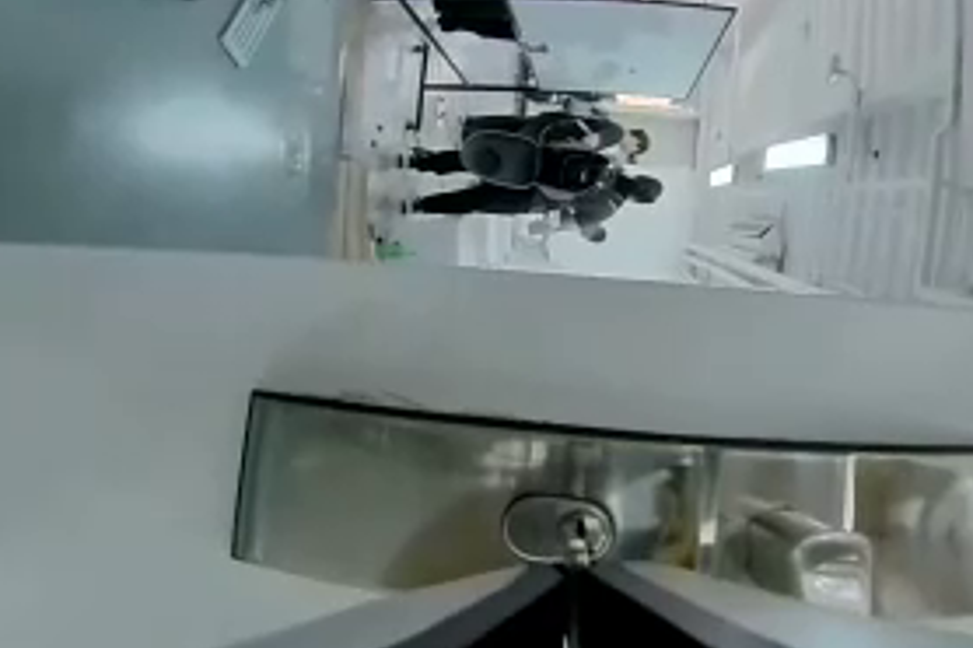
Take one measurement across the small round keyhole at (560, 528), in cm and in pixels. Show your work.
Physical span ~ 3.7 cm
Opposite edges: (502, 528), (617, 528)
Apparent span = 617 - 502 = 115 px
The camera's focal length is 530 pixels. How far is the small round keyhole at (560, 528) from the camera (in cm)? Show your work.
Depth = focal length * physical span / apparent span = 530 * 3.7 / 115 = 17.1 cm
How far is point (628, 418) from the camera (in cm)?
17.6
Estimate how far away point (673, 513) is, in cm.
16.2
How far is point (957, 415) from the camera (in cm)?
17.5
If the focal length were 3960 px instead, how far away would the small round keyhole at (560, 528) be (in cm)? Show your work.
Depth = focal length * physical span / apparent span = 3960 * 3.7 / 115 = 127.4 cm
